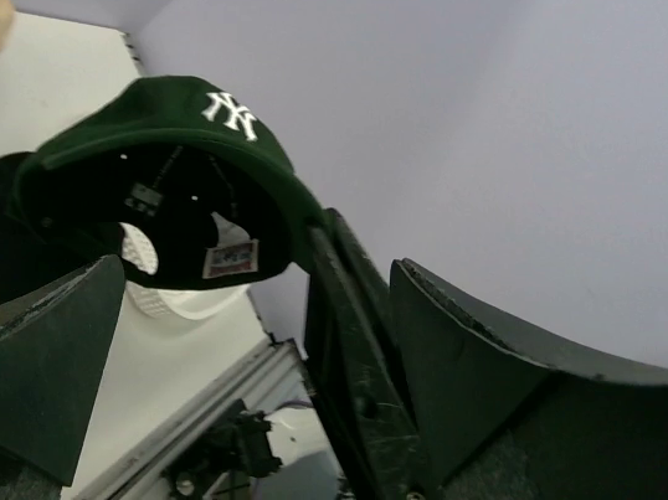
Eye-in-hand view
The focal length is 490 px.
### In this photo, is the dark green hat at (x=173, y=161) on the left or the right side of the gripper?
left

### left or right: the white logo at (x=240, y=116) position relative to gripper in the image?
left

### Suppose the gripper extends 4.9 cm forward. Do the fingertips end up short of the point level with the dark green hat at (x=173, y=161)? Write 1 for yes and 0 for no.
1

